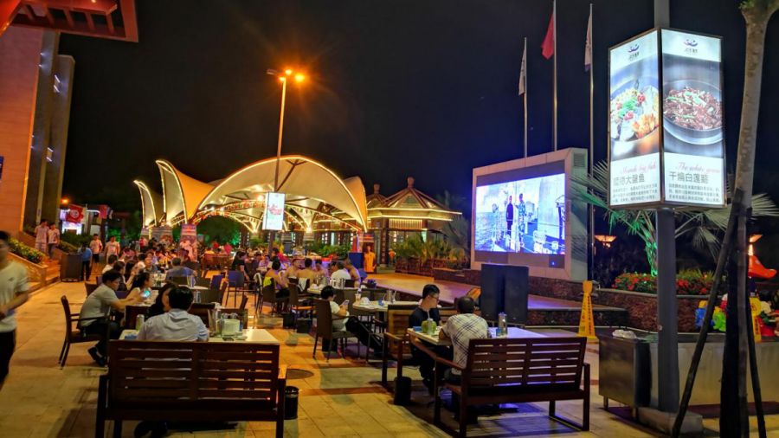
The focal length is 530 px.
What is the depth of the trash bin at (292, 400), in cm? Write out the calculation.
Edge pixels: (291, 385), (291, 419)
Actual span ≈ 29.7 cm
Apparent span = 419 − 385 = 34 px
Depth = focal length × actual span / apparent span = 530 × 29.7 / 34 = 463.0 cm
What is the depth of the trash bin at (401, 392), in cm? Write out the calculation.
Edge pixels: (403, 376), (401, 405)
Actual span ≈ 29.2 cm
Apparent span = √((403 − 401)² + (405 − 376)²) = 29 px
Depth = focal length × actual span / apparent span = 530 × 29.2 / 29 = 533.7 cm
